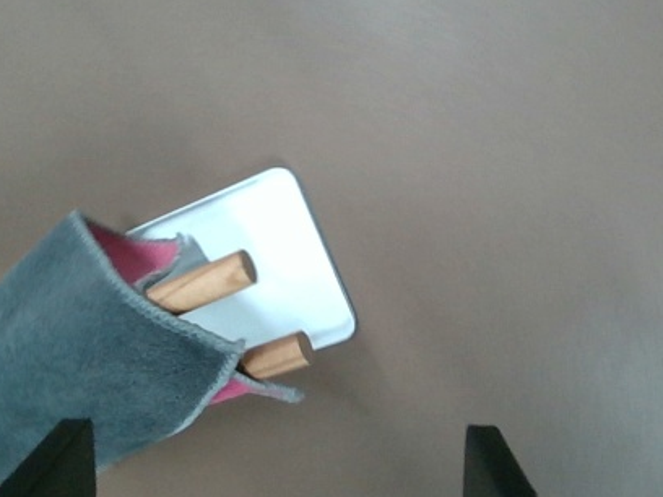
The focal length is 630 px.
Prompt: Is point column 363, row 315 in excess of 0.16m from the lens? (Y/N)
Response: Y

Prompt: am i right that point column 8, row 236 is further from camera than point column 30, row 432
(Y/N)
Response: Y

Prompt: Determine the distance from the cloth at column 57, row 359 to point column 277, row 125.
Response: Approximately 0.172m.

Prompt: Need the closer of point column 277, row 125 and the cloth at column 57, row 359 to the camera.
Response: The cloth at column 57, row 359 is closest.

